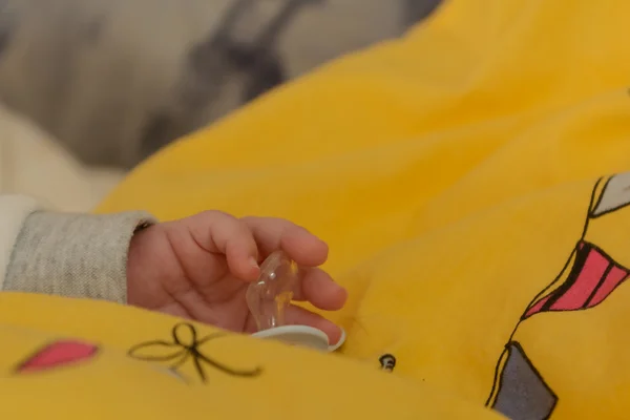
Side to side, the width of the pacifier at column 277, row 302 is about 3 cm.
